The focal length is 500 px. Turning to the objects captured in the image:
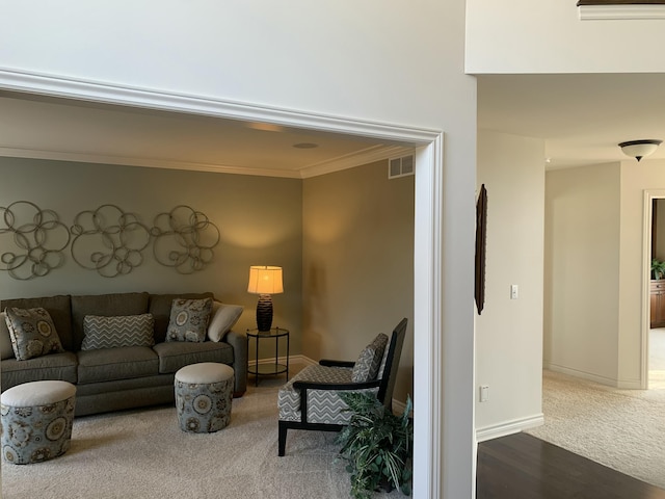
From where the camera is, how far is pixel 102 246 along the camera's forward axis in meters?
5.06

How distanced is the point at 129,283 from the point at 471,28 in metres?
4.19

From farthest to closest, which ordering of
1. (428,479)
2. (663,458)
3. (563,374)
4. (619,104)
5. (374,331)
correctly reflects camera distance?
1. (563,374)
2. (374,331)
3. (663,458)
4. (619,104)
5. (428,479)

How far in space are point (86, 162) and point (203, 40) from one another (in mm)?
3723

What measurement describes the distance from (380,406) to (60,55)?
2.48 metres

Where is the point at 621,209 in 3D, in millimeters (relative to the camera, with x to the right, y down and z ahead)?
(2976, -411, 5113)

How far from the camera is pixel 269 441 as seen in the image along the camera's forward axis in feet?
12.2

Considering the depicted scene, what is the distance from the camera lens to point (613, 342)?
515 cm

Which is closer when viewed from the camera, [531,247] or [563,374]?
[531,247]

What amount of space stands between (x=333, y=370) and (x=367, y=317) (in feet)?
3.18

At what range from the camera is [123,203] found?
5141 millimetres

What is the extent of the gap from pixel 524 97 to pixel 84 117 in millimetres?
2924

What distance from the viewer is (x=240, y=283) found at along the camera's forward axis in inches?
227

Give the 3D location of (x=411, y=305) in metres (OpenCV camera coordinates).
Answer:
(0.68, 0.48, 4.25)

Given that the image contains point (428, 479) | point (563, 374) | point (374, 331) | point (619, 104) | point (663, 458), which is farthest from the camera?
point (563, 374)

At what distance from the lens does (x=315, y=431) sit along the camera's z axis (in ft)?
12.8

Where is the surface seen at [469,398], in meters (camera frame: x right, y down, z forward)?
(0.66, 0.72, 2.41)

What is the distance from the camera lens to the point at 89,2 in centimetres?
164

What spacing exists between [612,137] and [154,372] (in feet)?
14.0

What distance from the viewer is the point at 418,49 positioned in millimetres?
2268

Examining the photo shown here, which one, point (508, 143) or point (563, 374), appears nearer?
point (508, 143)

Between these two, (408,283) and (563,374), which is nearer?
(408,283)

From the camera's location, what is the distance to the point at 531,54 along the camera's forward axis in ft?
7.83
